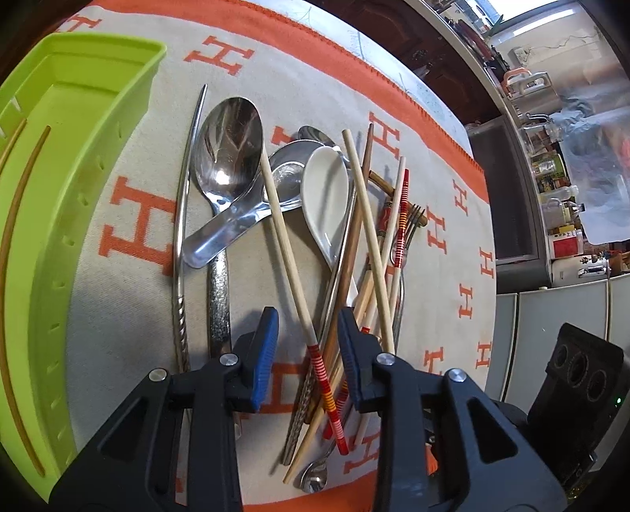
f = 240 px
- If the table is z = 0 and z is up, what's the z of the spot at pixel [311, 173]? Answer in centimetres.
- It's 2.0 cm up.
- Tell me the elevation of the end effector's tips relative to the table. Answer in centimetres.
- I'd estimate 1.6 cm.
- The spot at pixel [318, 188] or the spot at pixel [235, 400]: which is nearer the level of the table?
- The spot at pixel [318, 188] is lower.
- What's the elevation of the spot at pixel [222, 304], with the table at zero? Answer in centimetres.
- It's 0.0 cm up.
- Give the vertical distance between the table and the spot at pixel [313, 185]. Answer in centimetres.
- Its height is 1.7 cm.
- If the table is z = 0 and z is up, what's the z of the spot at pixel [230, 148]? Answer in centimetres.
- Its height is 1.8 cm.
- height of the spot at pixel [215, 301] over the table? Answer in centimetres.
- It's 0.0 cm up.
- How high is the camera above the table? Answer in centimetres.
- The camera is at 13.3 cm.
